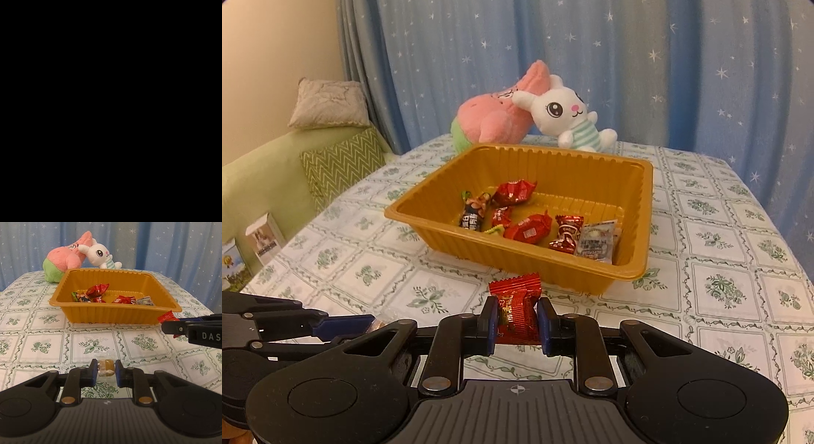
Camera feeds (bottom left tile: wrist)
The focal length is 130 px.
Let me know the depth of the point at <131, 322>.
around 288 millimetres
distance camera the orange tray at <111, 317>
around 268 millimetres
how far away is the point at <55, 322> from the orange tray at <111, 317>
around 124 millimetres
